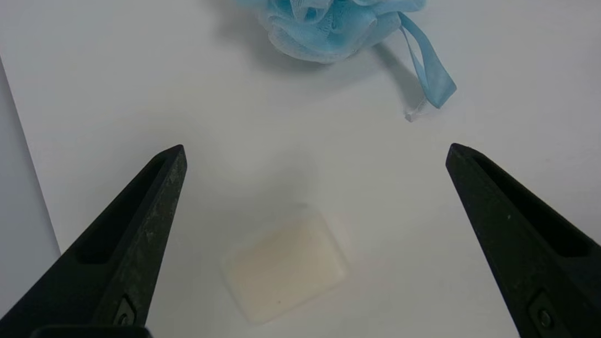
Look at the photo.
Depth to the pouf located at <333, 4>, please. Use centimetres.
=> 22.6 centimetres
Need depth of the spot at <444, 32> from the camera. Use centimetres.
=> 27.2 centimetres
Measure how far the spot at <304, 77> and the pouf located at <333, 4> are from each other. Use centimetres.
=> 7.7 centimetres
